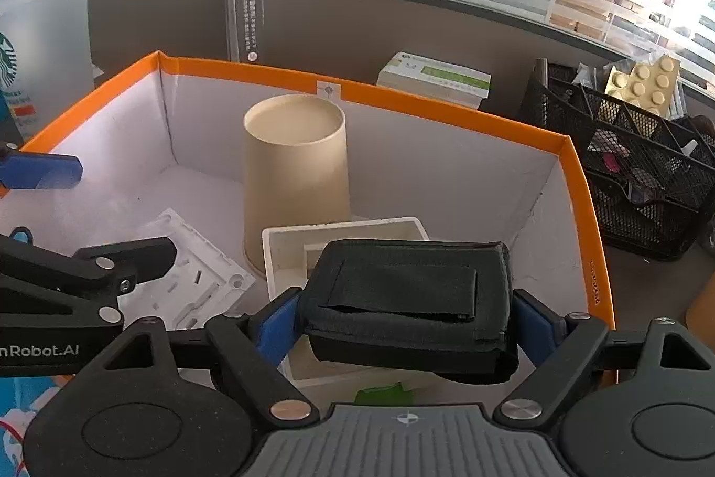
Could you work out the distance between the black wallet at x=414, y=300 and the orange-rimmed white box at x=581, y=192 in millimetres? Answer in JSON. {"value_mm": 104}
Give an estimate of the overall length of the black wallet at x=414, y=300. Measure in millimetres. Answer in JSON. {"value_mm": 69}
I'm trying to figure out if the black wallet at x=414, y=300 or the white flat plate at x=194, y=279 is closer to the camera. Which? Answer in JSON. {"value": "black wallet"}
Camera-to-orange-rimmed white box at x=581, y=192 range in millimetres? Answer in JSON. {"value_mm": 175}
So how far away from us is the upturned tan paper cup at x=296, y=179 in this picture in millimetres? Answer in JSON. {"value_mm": 188}
